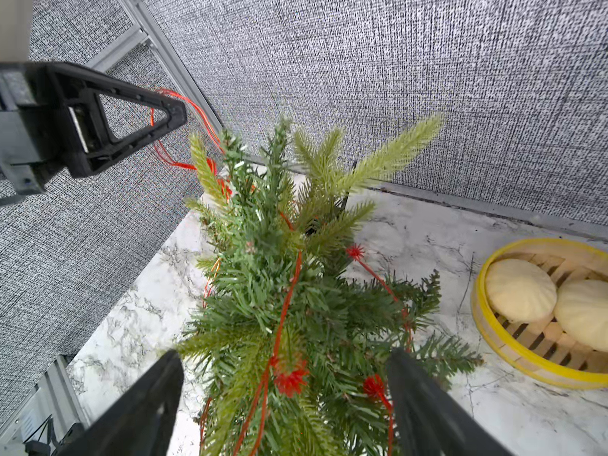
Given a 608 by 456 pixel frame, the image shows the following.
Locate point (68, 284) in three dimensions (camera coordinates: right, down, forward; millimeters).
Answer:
(-623, 140, 629)

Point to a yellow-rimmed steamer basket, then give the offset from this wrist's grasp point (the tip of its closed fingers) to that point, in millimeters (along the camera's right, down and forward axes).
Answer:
[521,355], offset (264, 94, 233)

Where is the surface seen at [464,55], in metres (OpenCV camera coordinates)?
(0.200, -0.203, 0.332)

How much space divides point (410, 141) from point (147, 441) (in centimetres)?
17.2

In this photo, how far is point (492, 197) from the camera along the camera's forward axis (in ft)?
1.530

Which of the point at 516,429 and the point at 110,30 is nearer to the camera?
the point at 516,429

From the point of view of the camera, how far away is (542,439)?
32.7cm

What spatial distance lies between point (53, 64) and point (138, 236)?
712mm

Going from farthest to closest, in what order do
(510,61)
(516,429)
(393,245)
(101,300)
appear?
(101,300) > (393,245) > (516,429) > (510,61)

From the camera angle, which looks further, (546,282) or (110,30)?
(110,30)

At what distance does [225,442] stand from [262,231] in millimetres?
108

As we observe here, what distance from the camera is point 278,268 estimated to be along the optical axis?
15.5 cm

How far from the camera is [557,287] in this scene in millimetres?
365

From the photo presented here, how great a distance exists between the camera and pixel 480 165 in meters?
0.433

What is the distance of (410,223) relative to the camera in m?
0.526

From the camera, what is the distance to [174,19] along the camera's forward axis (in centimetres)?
55.2

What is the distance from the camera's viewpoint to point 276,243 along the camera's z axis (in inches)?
5.96

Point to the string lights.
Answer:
(296, 274)

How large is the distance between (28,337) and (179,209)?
1.557 ft
